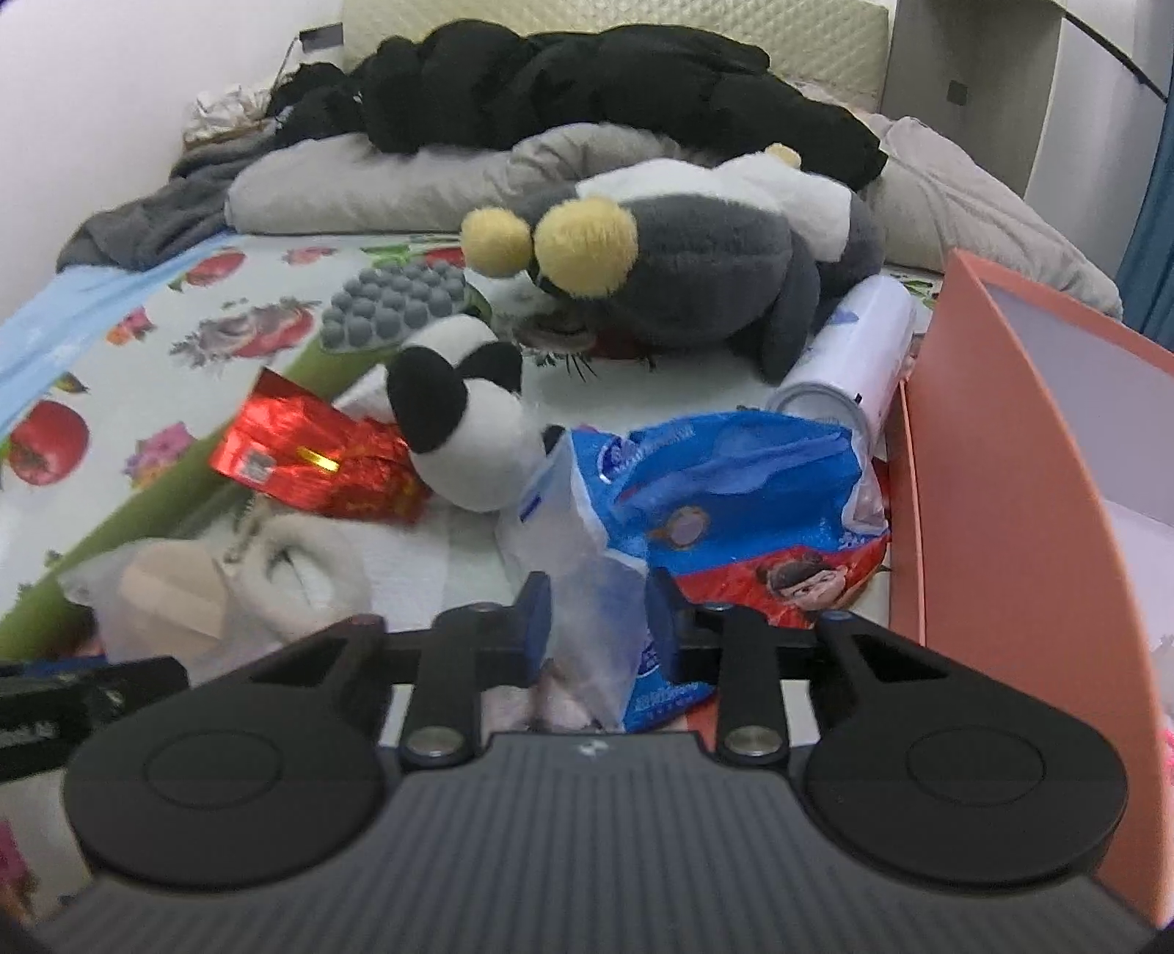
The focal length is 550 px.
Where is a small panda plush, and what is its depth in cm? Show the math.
Position in the image: (469, 433)
Opposite edges: (402, 353), (533, 473)
Apparent size = sqrt((533 - 402)^2 + (473 - 353)^2) = 178 px
Physical size: about 6.8 cm
Distance = focal length * physical size / apparent size = 550 * 6.8 / 178 = 21.0 cm
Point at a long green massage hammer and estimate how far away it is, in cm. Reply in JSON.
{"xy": [396, 303], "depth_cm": 28.1}
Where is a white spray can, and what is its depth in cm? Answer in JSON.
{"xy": [851, 359], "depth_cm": 25.1}
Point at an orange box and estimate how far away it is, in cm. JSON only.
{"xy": [1026, 528], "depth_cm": 11.4}
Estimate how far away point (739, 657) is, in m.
0.085
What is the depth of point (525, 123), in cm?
49.5
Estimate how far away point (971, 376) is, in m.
0.181
